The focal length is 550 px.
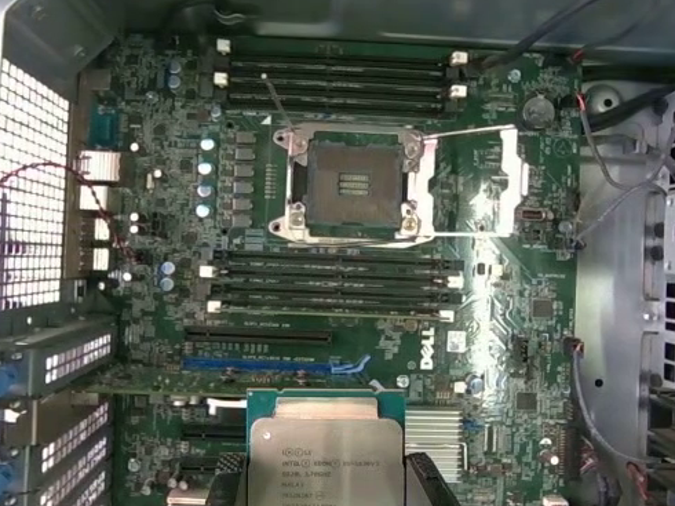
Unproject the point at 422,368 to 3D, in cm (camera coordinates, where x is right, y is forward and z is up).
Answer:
(5.3, 34.3, -7.2)

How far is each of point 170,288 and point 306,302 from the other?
8.4 cm

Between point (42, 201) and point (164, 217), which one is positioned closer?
point (42, 201)

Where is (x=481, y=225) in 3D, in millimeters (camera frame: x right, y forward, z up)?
(90, 348, 17)

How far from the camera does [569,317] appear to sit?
351mm

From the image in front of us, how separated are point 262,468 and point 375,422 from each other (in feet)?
0.105

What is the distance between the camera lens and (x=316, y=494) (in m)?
0.143

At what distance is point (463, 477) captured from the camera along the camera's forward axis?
0.343 m

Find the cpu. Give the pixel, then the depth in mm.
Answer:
(323,483), 144 mm

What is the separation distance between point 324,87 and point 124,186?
13.7 centimetres

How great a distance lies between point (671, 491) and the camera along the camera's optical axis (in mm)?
287

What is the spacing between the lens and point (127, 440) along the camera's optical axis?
33.2cm

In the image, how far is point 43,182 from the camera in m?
0.271

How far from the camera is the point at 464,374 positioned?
0.345 metres

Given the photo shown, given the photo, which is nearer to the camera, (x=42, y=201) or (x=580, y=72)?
(x=42, y=201)

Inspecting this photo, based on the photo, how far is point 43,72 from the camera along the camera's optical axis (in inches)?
10.39

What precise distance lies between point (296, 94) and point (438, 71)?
0.090 m

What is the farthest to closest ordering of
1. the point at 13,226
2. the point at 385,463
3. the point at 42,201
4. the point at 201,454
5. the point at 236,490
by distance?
1. the point at 201,454
2. the point at 42,201
3. the point at 13,226
4. the point at 385,463
5. the point at 236,490
